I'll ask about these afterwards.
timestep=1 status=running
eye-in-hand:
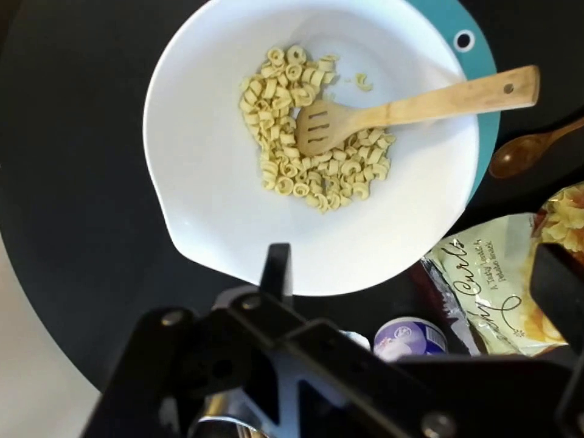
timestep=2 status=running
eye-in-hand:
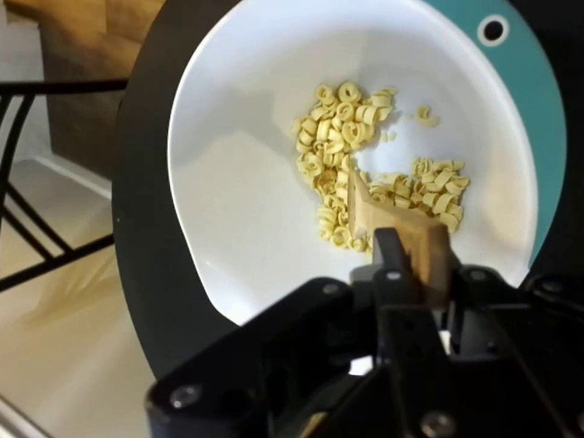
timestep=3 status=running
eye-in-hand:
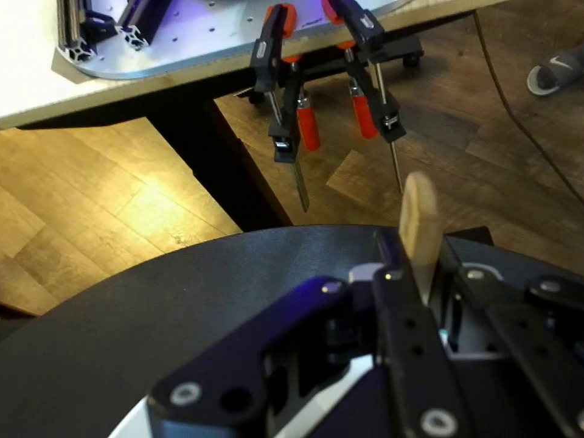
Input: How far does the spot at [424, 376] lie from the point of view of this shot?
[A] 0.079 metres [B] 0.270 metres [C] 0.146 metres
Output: A
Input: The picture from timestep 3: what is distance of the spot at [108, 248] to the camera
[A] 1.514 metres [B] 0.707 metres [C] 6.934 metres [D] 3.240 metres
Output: A
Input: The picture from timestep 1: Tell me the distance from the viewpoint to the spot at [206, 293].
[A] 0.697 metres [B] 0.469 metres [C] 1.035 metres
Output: A
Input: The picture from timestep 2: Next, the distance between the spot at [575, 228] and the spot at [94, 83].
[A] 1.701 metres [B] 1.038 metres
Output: B
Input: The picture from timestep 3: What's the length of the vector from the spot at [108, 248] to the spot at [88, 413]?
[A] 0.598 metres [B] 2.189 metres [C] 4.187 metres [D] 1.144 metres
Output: D
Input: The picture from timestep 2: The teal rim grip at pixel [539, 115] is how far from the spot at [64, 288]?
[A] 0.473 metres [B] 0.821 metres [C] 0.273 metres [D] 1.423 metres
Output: D
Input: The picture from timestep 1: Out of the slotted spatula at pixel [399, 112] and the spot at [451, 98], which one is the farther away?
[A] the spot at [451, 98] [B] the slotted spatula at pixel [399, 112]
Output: B
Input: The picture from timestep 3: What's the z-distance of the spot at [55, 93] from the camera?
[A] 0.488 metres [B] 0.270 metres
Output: A
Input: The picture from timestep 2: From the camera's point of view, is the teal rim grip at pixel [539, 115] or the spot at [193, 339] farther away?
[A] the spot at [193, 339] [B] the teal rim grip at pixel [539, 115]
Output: A
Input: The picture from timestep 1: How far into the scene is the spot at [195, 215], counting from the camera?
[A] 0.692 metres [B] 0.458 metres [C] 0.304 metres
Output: B
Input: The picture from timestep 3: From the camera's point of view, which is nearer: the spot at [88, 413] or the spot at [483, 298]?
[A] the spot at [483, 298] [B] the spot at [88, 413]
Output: A
